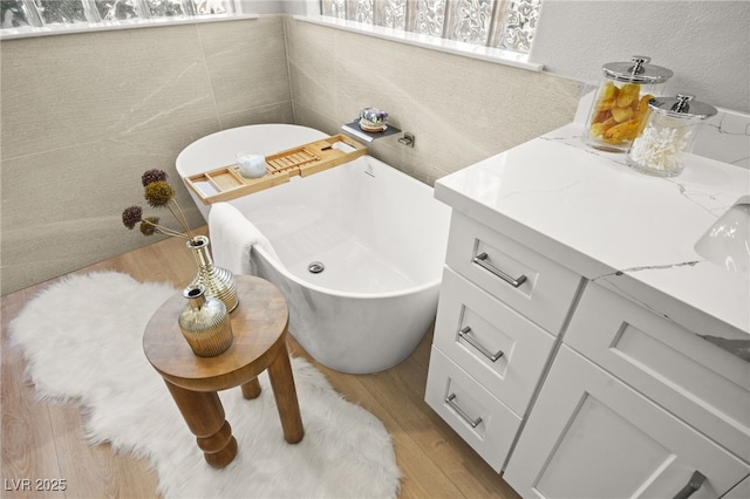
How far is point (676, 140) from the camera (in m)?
0.895
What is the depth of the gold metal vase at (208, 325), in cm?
93.3
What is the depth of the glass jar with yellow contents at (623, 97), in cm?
98.8
